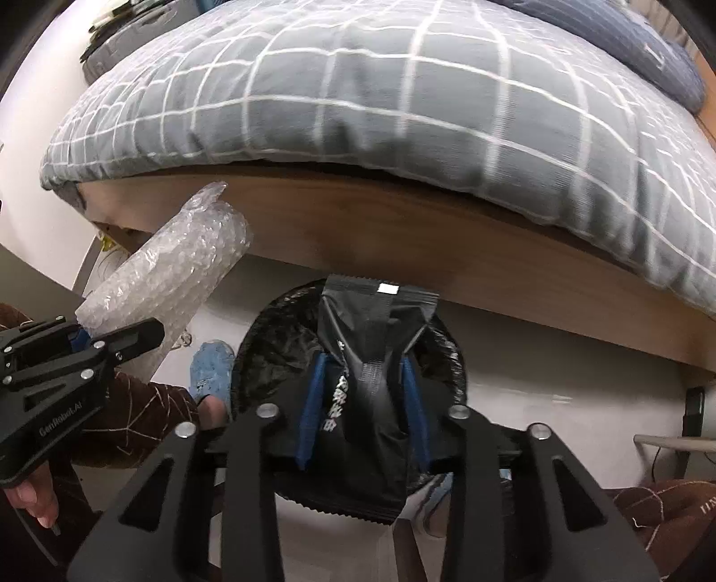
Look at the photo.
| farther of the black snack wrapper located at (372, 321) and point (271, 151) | point (271, 151) |
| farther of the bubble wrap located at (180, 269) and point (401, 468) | bubble wrap located at (180, 269) |
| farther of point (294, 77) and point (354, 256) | point (354, 256) |
